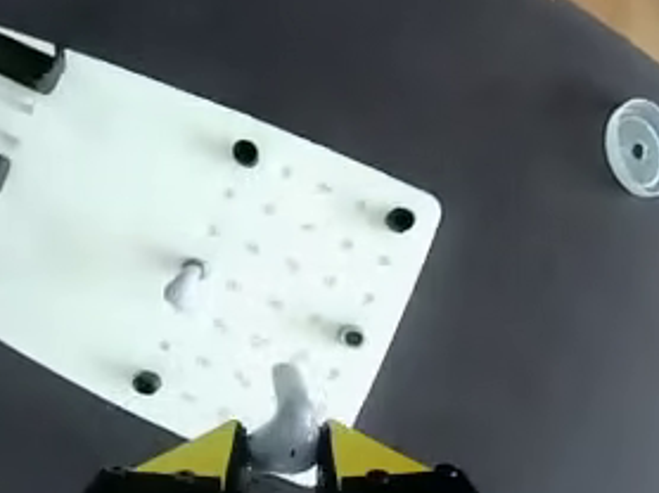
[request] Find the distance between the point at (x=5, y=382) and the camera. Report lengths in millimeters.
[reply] 221
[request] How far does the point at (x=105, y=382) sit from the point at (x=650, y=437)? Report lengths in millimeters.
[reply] 334
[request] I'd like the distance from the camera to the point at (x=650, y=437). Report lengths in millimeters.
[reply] 267
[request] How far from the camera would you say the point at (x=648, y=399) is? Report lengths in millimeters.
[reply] 268
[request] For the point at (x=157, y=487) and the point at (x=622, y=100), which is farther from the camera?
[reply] point at (x=622, y=100)
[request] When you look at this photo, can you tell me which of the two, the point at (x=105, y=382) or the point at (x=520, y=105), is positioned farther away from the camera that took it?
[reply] point at (x=520, y=105)
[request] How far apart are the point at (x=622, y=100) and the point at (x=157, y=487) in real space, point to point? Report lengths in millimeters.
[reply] 330
